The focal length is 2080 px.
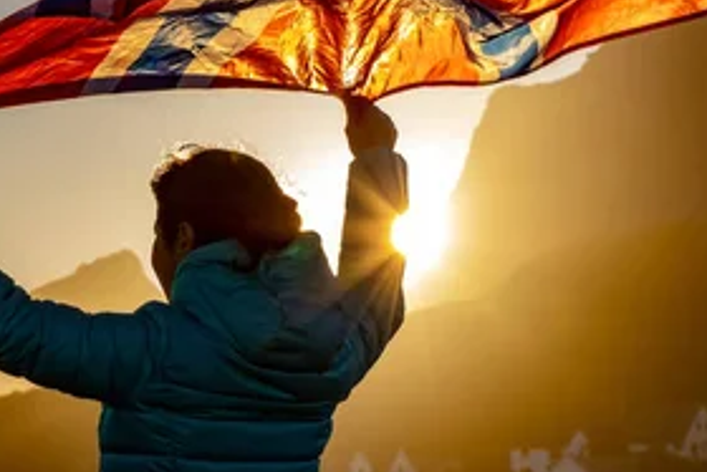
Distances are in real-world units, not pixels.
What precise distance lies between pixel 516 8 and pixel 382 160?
1.55 m

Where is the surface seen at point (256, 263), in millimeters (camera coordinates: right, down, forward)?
(-172, 49, 3686)

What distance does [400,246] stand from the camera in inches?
160

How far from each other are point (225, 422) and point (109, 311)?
0.31 metres

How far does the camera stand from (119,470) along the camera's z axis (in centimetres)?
352

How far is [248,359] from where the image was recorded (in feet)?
11.8

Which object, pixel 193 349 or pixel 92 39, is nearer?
pixel 193 349

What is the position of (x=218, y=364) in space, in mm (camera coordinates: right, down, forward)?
(-230, 219, 3546)

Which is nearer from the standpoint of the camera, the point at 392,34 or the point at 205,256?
the point at 205,256

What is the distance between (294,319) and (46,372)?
463mm

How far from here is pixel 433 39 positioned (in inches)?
221

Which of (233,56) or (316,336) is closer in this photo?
(316,336)

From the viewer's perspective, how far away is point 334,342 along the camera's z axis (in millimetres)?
3692

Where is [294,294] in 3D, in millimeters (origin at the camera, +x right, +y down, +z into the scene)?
(-105, 102, 3674)

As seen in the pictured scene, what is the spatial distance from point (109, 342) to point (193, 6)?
5.40 feet

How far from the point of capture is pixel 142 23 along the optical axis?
4.94 meters

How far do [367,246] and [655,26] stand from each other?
187 centimetres

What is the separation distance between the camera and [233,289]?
11.8ft

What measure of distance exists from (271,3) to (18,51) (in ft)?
2.28

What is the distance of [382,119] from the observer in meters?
4.48

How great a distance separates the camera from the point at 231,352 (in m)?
3.56
